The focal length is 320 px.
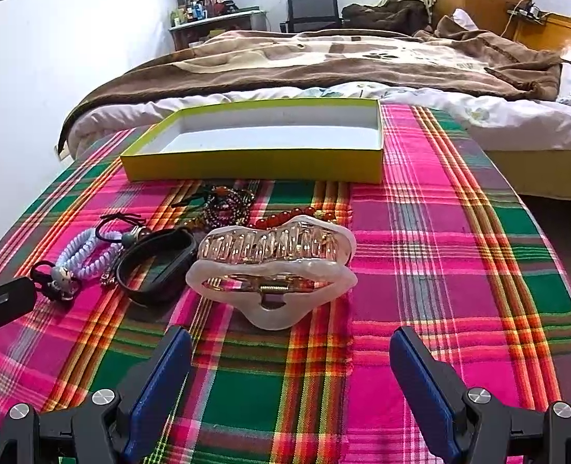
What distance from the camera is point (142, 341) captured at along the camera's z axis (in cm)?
17.2

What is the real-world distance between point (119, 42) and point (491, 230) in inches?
90.18

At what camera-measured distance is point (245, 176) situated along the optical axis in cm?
29.9

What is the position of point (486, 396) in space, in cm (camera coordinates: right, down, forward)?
(5.6, 4.4, 6.6)

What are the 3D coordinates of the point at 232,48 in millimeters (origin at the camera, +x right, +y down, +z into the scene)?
(-222, -768, 1165)

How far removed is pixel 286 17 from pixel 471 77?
218.4cm

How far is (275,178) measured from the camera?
294 mm

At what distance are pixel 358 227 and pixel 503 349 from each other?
13.3 cm

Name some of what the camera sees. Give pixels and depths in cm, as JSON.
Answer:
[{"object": "yellow box", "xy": [254, 158], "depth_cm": 28.2}]

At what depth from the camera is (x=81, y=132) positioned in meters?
0.772

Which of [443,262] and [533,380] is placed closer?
[533,380]

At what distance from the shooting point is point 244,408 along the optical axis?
0.137 meters

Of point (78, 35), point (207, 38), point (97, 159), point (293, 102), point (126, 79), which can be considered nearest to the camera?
point (293, 102)

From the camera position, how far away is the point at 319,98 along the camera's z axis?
379mm

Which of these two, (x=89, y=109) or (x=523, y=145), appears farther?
(x=89, y=109)

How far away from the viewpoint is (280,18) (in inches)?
93.85

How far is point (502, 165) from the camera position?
2.142ft

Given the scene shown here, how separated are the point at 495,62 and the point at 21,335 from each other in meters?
1.693
